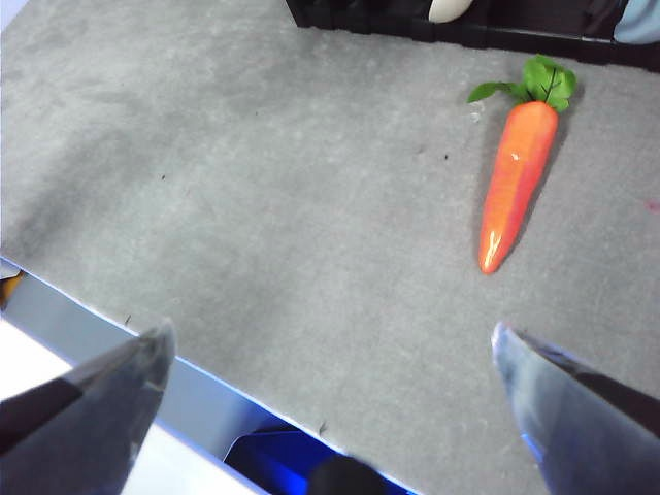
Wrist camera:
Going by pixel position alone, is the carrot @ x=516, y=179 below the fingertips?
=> no
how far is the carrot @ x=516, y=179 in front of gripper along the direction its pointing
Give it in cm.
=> approx. 23.3 centimetres
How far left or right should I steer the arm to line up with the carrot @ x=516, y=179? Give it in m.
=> right: 0.136 metres
